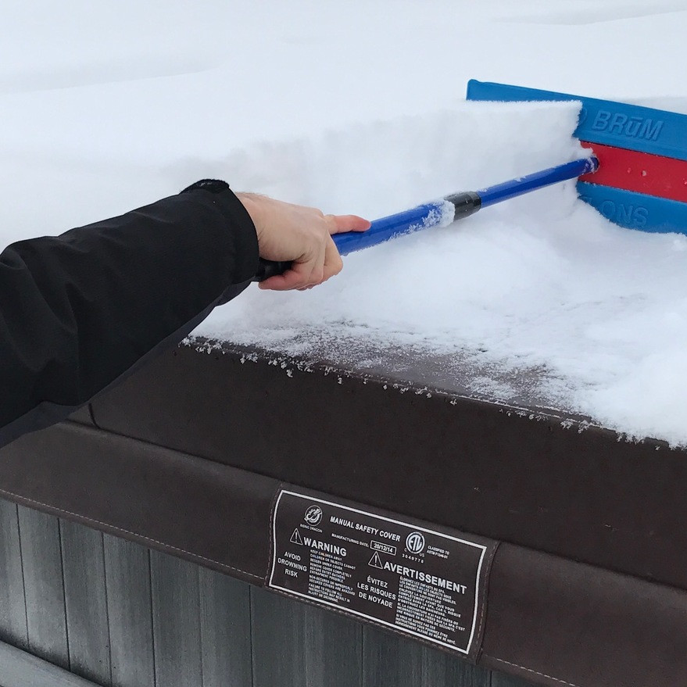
length the jacket cuff please
(Unit: metres) Round it. Answer: 0.1
I'd like to know the distance between the jacket cuff at pixel column 236, row 223 and the blue broom handle at pixel column 443, row 212. (Unit: metres) Round it. Answer: 0.4
